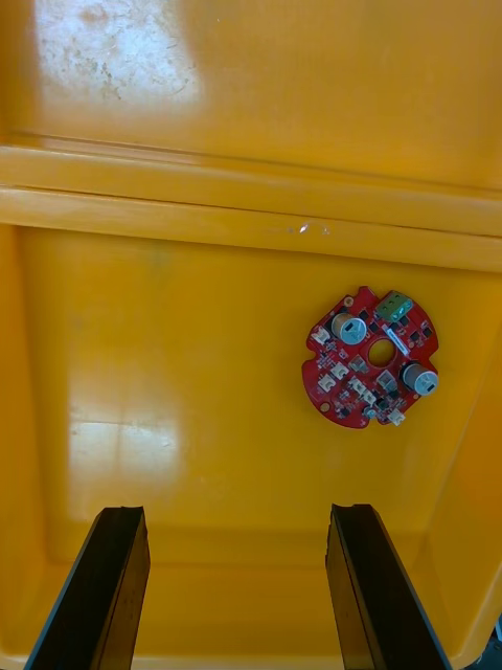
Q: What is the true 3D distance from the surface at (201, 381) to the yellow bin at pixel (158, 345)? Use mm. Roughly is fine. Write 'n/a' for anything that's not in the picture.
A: 36
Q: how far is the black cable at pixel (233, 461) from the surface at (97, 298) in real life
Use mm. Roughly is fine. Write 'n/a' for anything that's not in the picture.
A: n/a
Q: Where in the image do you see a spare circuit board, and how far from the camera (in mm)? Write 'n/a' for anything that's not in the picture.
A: (367, 356), 257 mm
